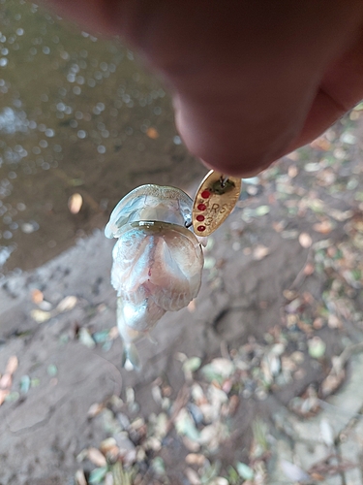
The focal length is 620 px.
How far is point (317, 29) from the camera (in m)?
0.15
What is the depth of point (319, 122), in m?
0.23
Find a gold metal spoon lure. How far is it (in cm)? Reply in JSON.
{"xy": [214, 202], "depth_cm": 20.9}
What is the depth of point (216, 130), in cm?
17.1
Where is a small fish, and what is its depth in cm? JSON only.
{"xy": [153, 260], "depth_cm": 21.0}
